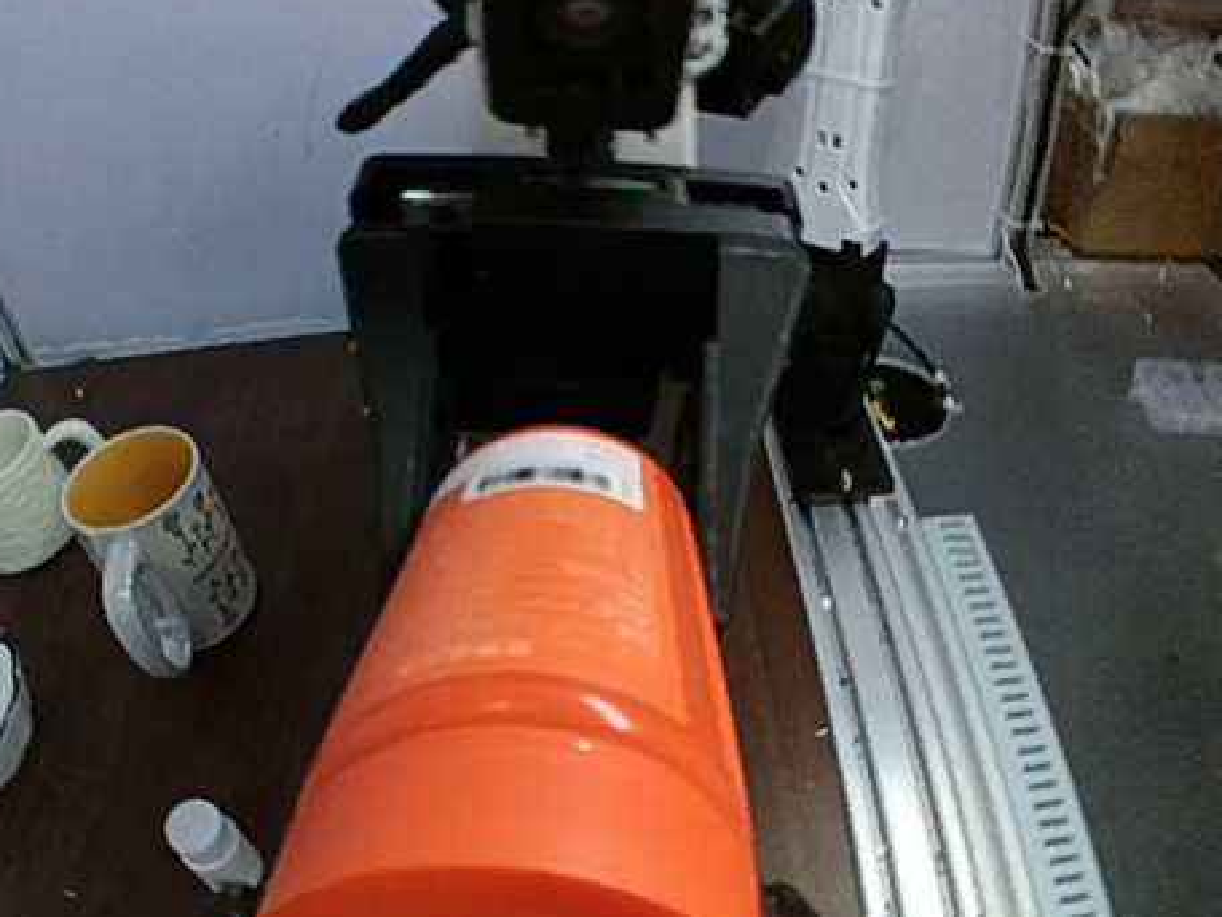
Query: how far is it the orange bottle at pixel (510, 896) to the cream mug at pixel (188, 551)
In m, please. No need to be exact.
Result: approx 0.46 m
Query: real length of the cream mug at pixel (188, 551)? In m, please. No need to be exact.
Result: 0.14 m end to end.
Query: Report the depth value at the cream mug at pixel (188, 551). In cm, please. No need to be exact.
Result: Roughly 49 cm from the viewpoint.
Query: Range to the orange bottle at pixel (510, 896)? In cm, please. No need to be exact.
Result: 7 cm from the camera.
